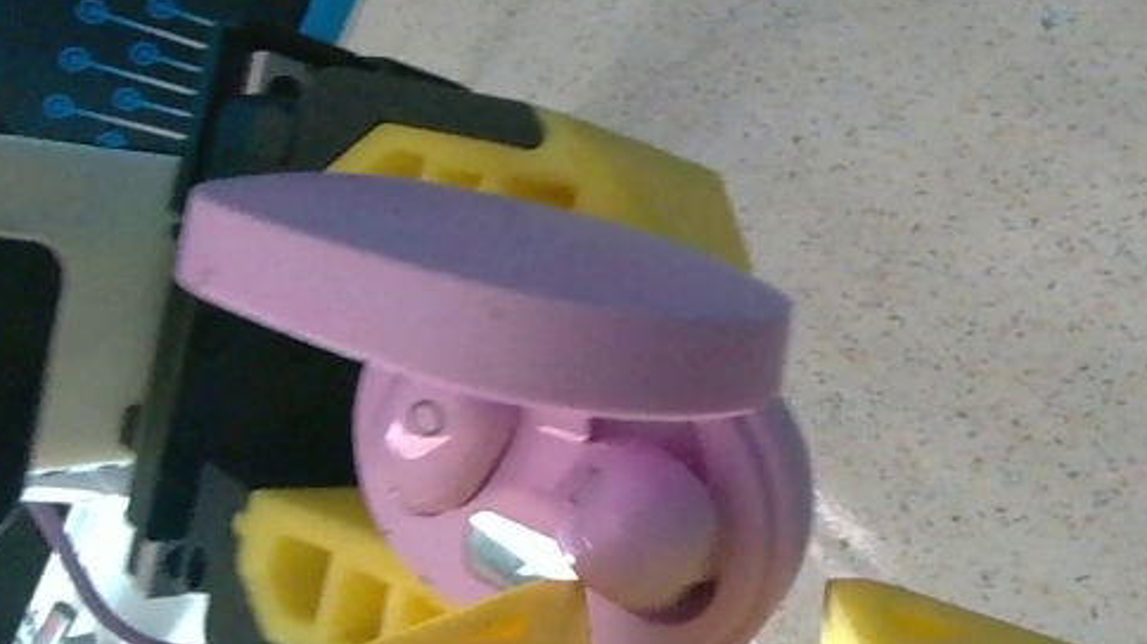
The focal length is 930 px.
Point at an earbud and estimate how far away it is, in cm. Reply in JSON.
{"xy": [636, 533], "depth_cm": 9.3}
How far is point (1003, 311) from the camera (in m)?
0.352
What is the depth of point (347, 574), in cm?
12.4
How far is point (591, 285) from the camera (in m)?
0.082
